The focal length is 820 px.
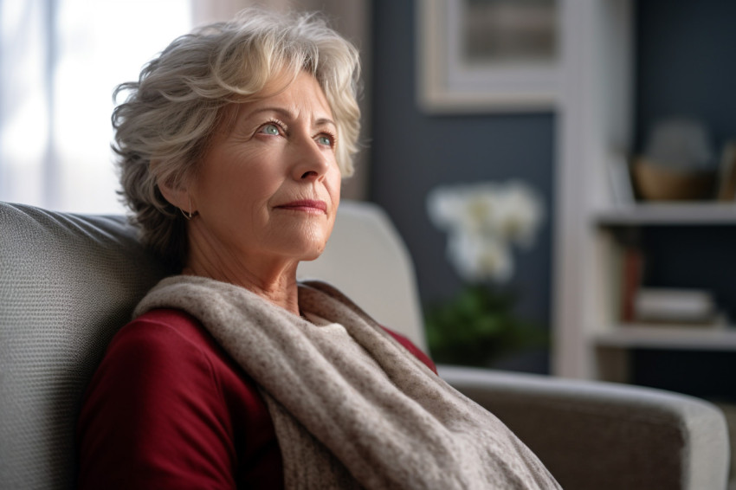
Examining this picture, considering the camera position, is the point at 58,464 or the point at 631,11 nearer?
the point at 58,464

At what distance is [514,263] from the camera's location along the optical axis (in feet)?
10.9

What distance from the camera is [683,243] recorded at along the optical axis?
295 centimetres

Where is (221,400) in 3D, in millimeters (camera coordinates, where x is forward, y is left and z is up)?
(960, 171, -181)

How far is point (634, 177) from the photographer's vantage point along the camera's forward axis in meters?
2.77

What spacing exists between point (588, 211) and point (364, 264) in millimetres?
1084

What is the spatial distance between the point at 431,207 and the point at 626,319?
962 mm

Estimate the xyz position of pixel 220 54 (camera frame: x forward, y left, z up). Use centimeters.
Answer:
(114, 20, 26)

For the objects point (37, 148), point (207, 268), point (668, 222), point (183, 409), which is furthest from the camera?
point (668, 222)

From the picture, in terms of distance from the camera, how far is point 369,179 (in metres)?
3.54

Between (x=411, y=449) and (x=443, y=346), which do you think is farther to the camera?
(x=443, y=346)

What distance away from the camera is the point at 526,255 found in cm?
332

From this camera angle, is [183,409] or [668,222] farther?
[668,222]

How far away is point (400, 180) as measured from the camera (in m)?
3.50

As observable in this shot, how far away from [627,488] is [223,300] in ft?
2.84

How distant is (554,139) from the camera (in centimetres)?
327

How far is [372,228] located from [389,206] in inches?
63.7

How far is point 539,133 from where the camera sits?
329 centimetres

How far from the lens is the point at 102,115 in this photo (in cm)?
227

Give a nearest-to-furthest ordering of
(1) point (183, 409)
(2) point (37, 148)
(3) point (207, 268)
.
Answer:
(1) point (183, 409) < (3) point (207, 268) < (2) point (37, 148)

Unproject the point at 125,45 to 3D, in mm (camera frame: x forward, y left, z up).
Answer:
(2307, 680, 559)

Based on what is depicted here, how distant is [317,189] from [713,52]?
2243 mm

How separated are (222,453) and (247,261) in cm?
35
